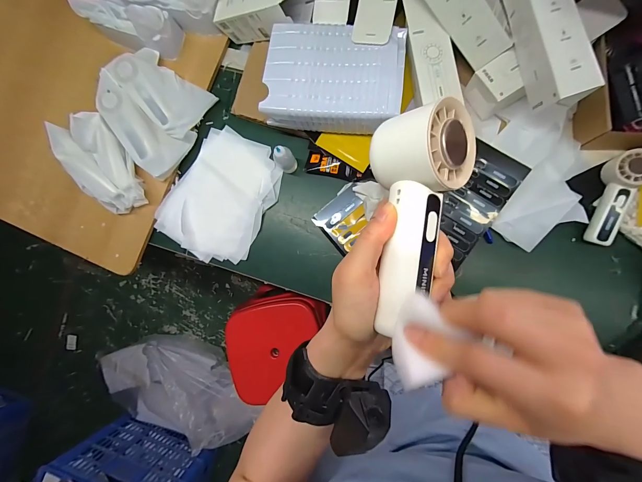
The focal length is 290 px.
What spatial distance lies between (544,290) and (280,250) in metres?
0.51

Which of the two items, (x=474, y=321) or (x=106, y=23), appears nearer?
(x=474, y=321)

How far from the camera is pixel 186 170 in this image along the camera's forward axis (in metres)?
0.61

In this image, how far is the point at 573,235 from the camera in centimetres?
52.4

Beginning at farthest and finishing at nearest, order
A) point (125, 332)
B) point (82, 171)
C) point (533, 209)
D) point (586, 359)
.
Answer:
point (125, 332) → point (82, 171) → point (533, 209) → point (586, 359)

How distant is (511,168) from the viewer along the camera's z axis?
0.52 meters

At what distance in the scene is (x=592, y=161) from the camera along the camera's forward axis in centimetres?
51.8

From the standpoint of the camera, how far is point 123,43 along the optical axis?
0.62m

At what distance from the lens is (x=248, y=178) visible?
0.59 meters

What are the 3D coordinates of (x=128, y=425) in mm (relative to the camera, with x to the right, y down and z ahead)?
(-805, 771, 1217)

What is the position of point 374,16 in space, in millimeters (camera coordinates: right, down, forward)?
(88, -372, 483)

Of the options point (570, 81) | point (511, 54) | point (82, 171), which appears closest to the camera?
point (570, 81)

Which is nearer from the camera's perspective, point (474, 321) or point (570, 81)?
point (474, 321)

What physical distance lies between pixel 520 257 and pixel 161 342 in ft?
4.33

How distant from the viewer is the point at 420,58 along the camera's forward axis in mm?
484

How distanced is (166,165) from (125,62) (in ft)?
0.69

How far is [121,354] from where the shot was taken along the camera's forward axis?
49.72 inches

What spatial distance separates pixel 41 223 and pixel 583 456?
909 millimetres

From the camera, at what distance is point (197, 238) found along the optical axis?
60.3 cm

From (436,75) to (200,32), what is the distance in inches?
19.32

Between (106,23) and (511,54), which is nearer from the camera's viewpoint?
(511,54)

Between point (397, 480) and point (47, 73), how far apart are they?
3.230 ft

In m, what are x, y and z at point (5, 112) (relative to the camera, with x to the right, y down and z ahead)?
(-0.670, -0.272, 0.618)
